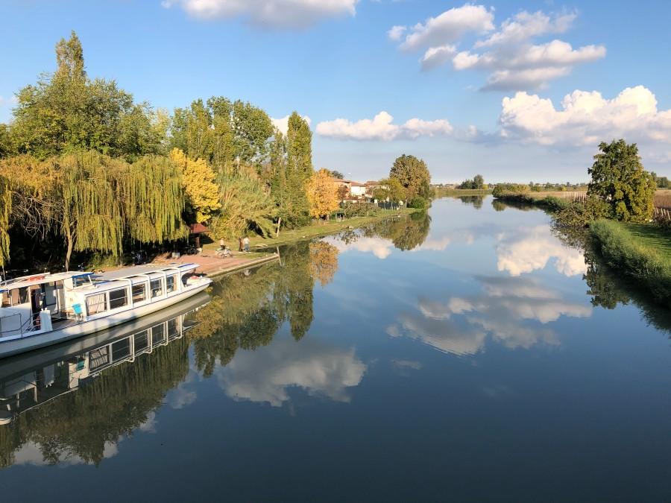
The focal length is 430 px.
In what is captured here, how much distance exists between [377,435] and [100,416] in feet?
25.5

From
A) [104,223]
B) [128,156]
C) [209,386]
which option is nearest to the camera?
[209,386]

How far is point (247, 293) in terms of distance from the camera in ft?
85.6

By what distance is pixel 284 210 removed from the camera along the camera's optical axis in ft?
168

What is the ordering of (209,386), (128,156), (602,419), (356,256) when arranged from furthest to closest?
1. (356,256)
2. (128,156)
3. (209,386)
4. (602,419)

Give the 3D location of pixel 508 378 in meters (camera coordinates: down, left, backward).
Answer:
(4.14, -5.64, -14.18)

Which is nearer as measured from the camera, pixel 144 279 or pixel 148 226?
pixel 144 279

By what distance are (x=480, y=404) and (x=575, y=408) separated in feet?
8.49

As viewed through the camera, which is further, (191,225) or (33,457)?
(191,225)

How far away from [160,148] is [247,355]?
32.8 m

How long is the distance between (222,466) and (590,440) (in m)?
8.89

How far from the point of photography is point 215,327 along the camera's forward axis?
2006 centimetres

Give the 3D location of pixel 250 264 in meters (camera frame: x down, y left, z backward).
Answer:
(1.08, 6.78, -34.75)

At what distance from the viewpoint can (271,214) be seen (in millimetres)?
48750

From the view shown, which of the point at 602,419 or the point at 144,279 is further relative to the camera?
the point at 144,279

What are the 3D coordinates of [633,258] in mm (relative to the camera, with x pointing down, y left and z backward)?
(417, -18498, -26938)

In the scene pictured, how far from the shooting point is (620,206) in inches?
2048

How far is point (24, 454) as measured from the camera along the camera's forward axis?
1056 centimetres

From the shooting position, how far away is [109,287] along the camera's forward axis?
19.5 m

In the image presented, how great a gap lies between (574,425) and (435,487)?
4.79 meters

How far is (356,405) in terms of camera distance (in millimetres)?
12555

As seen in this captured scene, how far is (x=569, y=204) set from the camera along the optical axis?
69.3 meters

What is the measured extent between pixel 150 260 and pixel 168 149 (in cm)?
2243
